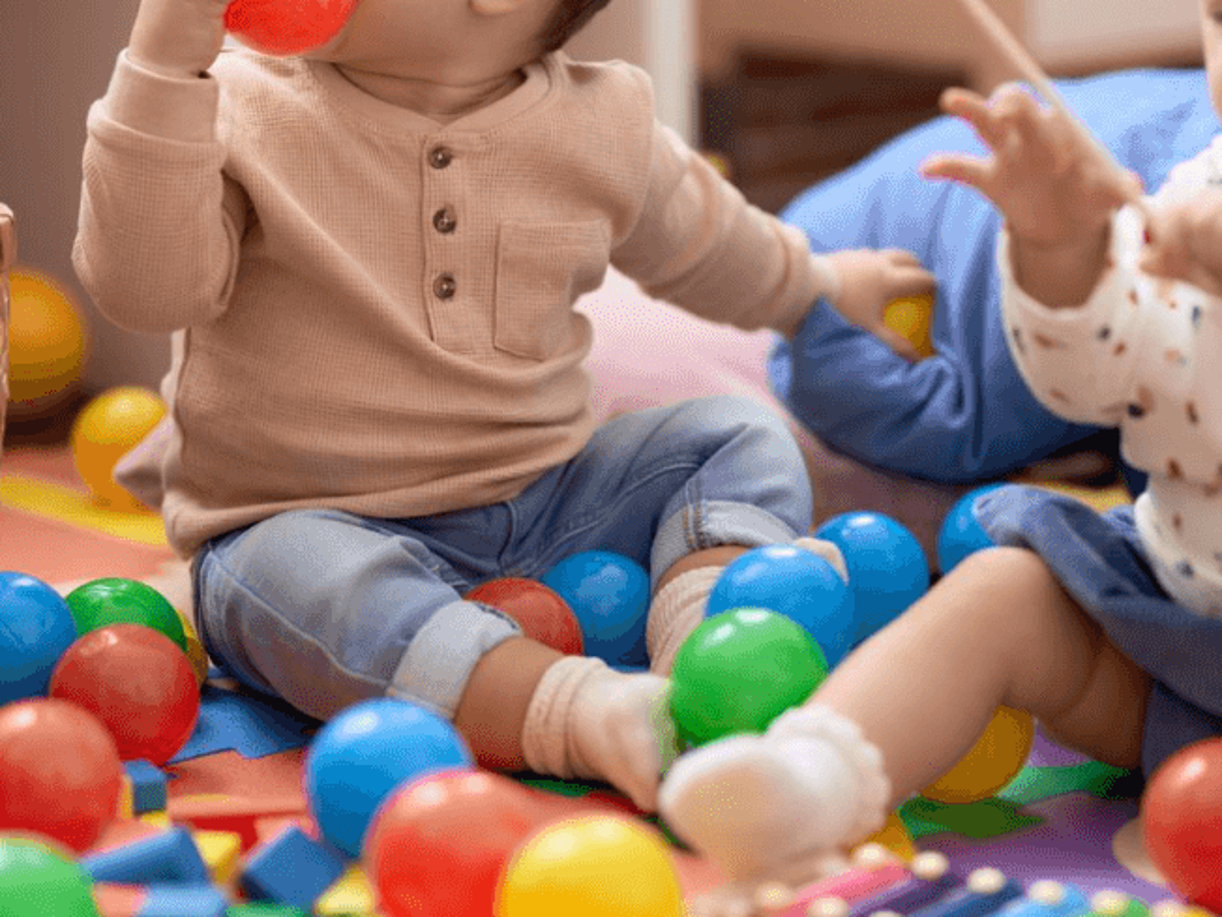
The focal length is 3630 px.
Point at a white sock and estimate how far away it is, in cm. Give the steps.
Pixel: (778, 794)
Opposite edges: (666, 818), (881, 769)
Apparent span = sqrt((881 - 666)**2 + (818 - 769)**2) = 221 px
Physical span ~ 7.3 cm
Depth = focal length * physical span / apparent span = 3630 * 7.3 / 221 = 119.9 cm
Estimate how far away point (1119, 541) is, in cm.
133.2
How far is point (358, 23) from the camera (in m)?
1.471
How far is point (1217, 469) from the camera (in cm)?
127.7
